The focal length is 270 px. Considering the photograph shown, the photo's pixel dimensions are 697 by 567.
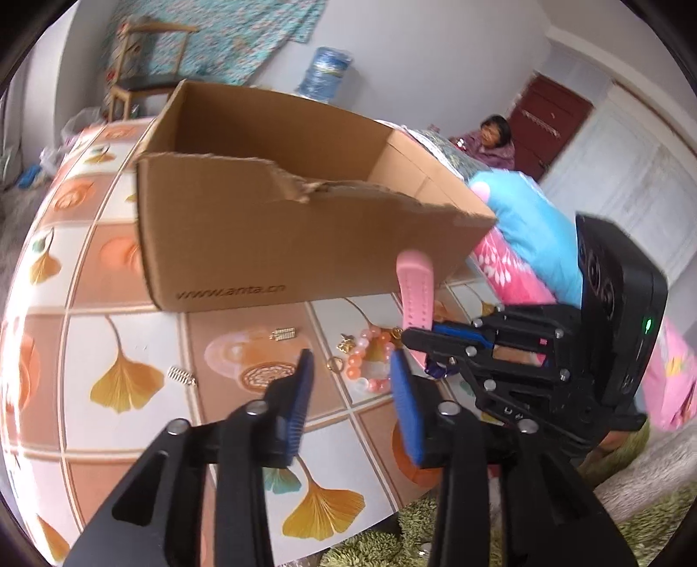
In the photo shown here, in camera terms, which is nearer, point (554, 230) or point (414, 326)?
point (414, 326)

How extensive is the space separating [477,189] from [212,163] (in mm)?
597

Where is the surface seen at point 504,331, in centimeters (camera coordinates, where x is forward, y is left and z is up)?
(15.9, -10.7, -2.6)

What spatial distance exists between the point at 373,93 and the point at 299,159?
195.8 cm

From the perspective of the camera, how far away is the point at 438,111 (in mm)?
1960

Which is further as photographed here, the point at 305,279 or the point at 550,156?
the point at 550,156

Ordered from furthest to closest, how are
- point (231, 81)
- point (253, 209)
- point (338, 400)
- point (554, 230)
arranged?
point (231, 81), point (554, 230), point (338, 400), point (253, 209)

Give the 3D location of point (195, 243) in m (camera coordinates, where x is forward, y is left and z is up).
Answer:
(0.119, 0.078, 0.026)

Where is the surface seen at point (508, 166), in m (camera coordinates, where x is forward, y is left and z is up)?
(1.347, -1.025, 0.812)

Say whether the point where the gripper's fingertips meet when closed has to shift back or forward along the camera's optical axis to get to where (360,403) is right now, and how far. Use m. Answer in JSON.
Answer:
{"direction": "forward", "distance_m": 0.046}

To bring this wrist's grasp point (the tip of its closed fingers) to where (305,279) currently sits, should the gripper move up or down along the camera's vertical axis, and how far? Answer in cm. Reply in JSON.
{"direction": "up", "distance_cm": 4.5}

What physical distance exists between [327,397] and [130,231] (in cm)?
21.7

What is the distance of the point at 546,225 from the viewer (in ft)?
1.446

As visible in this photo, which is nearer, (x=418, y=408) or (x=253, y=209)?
(x=418, y=408)

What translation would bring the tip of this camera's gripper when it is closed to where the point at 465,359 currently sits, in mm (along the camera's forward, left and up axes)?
(13, -69, -4)

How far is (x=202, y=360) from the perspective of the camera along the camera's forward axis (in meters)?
0.147

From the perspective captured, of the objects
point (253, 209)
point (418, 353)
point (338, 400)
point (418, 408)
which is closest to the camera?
point (418, 408)

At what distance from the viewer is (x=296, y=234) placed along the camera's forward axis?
0.482ft

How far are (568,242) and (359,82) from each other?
1893 millimetres

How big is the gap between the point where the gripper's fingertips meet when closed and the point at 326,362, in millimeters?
60

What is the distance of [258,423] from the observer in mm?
72

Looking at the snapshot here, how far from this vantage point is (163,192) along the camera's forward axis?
8.8 cm

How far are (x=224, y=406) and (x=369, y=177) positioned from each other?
1.220 ft

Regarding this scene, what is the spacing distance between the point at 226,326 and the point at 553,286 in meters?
0.611

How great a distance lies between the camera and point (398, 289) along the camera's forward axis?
0.886 feet

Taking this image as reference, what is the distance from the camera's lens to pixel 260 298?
183mm

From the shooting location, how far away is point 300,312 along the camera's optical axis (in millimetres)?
205
